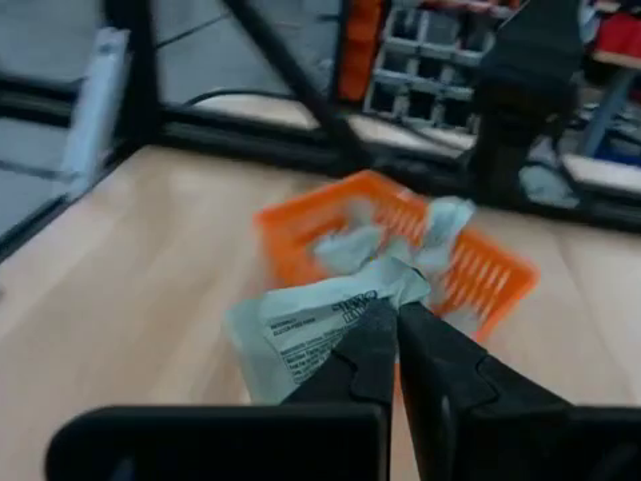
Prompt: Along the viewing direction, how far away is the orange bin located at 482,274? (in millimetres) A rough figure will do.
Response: About 284mm

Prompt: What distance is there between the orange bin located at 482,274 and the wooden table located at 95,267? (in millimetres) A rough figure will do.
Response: About 262mm

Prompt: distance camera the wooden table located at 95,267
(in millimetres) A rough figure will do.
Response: About 304mm

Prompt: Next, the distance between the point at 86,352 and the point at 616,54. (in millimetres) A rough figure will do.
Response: About 2053mm

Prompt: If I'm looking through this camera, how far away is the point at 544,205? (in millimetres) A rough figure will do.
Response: About 412mm

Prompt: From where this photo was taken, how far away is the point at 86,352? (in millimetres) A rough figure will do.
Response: About 250mm

